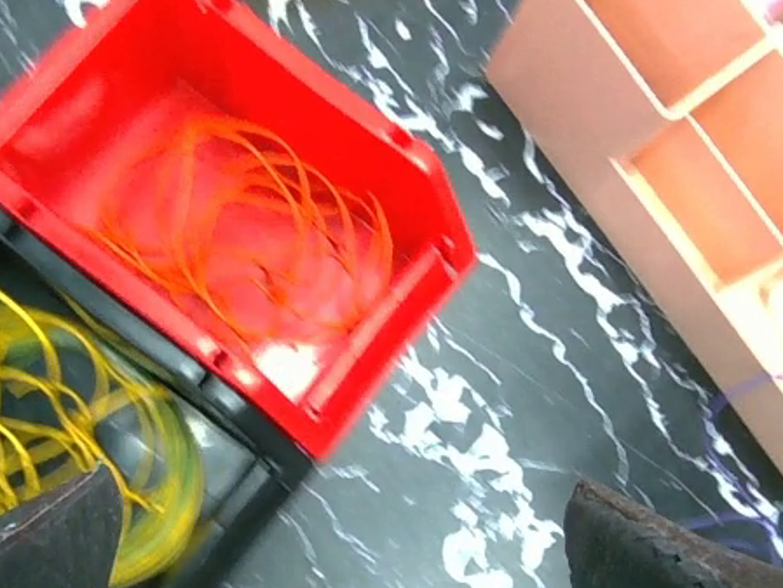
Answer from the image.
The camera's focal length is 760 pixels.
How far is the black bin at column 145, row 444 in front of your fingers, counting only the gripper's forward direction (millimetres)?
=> 120 millimetres
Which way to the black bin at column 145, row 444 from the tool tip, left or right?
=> left
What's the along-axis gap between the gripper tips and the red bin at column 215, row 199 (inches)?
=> 8.6 inches
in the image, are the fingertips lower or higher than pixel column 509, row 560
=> higher
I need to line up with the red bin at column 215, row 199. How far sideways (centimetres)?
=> 6.0 centimetres left
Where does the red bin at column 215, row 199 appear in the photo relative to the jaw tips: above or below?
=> above
